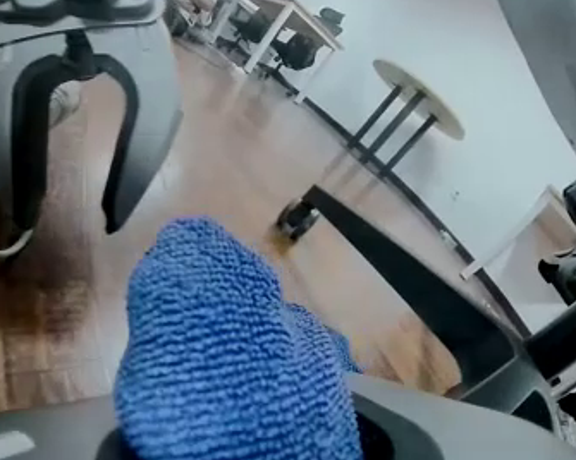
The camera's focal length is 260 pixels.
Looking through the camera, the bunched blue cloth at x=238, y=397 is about 0.055 m away.
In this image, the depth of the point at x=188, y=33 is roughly 1.704 m.
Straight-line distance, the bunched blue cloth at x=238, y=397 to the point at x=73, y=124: 0.408 m.
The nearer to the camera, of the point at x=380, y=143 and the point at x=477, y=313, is the point at x=477, y=313.
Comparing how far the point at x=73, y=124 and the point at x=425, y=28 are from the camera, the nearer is the point at x=73, y=124.
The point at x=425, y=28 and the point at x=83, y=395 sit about 3.642 m from each other.
